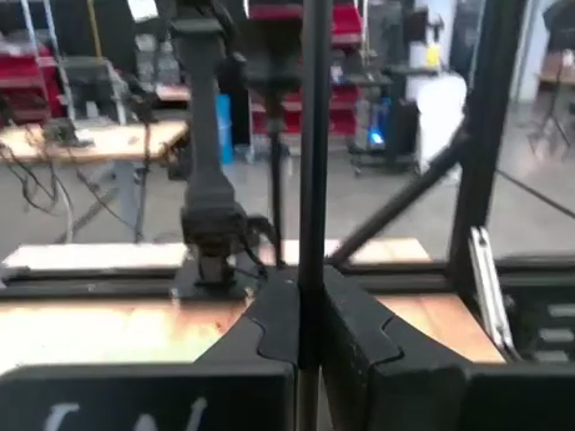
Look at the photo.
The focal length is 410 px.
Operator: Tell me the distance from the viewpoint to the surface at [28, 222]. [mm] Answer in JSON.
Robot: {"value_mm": 2903}
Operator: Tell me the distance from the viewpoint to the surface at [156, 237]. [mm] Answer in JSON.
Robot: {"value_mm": 2553}
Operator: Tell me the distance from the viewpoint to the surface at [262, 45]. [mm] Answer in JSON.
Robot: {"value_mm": 153}
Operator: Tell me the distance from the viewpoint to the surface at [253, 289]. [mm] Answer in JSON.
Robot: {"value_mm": 578}
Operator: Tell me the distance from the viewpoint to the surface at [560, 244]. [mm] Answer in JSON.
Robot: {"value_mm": 2515}
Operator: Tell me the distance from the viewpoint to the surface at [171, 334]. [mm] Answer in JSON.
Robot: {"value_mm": 522}
